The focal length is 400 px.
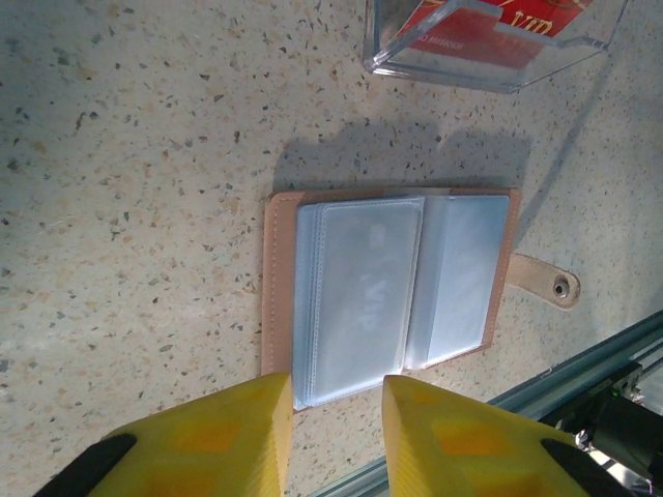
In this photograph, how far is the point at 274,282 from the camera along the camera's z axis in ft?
0.53

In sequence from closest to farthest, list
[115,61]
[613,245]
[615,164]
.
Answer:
[115,61]
[615,164]
[613,245]

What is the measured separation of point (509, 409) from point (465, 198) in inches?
8.62

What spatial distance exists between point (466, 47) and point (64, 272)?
0.18 m

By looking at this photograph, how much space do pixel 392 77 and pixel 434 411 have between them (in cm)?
14.4

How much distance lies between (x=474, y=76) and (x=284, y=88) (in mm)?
104

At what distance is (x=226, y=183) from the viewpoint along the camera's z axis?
0.481 feet

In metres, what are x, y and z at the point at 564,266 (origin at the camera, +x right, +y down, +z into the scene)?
(0.181, 0.015, 0.312)

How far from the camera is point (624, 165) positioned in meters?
0.32

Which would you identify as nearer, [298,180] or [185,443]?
[185,443]

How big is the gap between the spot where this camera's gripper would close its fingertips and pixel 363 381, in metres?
0.11

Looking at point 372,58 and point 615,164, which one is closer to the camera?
point 372,58

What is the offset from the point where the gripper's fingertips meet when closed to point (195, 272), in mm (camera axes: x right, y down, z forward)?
(-52, -25, 56)

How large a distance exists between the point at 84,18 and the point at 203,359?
121 millimetres

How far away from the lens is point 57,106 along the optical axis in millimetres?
113

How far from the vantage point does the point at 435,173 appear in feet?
0.67

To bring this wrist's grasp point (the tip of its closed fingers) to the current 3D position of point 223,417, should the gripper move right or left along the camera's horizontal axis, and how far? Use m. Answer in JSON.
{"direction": "left", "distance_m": 0.020}

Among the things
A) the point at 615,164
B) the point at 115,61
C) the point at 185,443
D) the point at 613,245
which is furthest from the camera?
the point at 613,245

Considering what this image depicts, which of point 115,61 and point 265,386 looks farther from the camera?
point 115,61

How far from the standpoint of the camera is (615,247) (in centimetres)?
36.0

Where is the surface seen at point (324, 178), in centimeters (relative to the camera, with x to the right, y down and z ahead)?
(-0.3, -2.9, 16.9)

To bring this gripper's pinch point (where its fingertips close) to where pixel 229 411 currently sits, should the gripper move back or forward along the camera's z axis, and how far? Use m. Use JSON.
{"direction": "back", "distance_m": 0.022}

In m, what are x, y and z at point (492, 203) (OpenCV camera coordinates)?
(0.088, -0.024, 0.220)

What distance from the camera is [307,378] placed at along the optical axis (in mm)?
181

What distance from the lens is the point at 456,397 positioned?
77 mm

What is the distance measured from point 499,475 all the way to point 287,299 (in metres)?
0.12

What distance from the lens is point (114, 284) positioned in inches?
5.29
